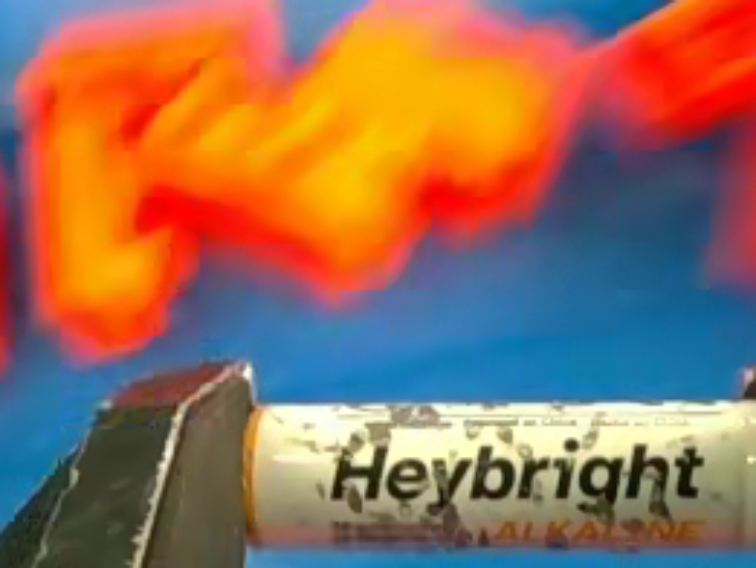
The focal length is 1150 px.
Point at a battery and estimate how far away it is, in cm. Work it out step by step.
Pixel: (615, 476)
Edges: (511, 403), (513, 545)
Size in the image = sqrt((513 - 511)^2 + (545 - 403)^2) = 142 px
Physical size: about 1.2 cm
Distance = focal length * physical size / size in the image = 1150 * 1.2 / 142 = 9.7 cm
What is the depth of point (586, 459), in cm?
9.7
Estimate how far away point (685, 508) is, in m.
0.097
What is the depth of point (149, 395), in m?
0.093
